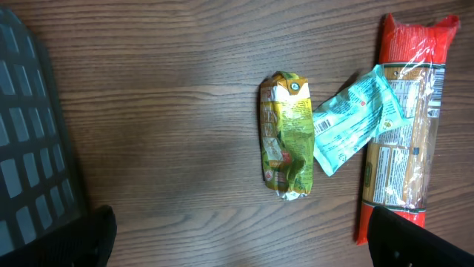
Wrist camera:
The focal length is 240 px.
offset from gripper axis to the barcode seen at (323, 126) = 10.5 cm right, then 5.0 cm down
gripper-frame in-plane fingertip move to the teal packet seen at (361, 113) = 14.9 cm right, then 3.4 cm down
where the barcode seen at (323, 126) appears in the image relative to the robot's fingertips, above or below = above
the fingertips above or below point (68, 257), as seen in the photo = above
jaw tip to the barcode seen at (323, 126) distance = 23.3 cm
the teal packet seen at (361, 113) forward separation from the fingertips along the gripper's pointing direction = 20.2 cm
